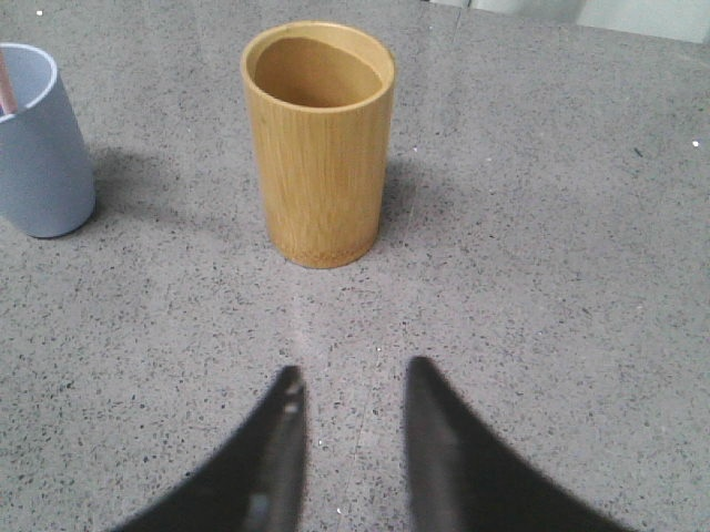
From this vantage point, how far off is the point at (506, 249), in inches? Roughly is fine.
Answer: 15
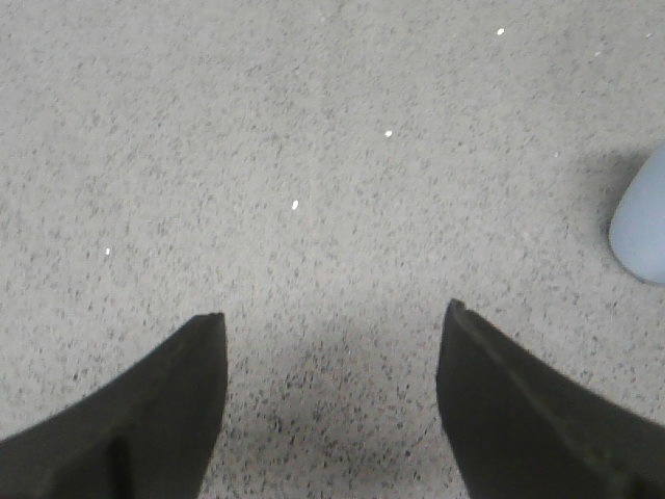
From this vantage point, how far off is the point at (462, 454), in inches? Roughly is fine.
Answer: 4
